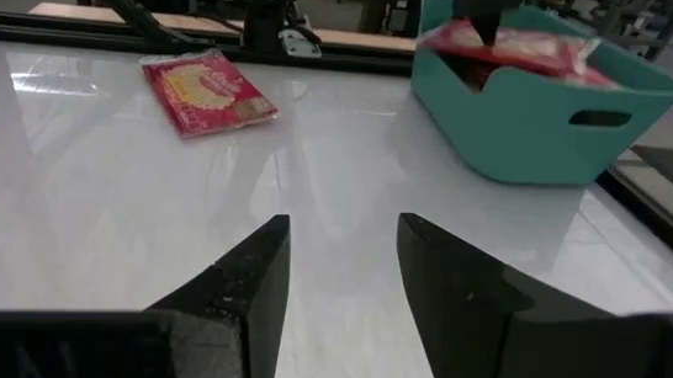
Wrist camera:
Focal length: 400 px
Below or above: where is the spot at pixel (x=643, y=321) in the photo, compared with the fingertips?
In the photo, the spot at pixel (x=643, y=321) is below the fingertips.

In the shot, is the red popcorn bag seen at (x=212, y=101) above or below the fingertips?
In the shot, the red popcorn bag seen at (x=212, y=101) is above the fingertips.

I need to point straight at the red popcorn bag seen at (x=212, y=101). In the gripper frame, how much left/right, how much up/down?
Shift 10.8 cm left and 3.4 cm down.

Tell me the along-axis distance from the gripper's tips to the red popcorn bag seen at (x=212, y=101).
32.4 cm from the fingertips.

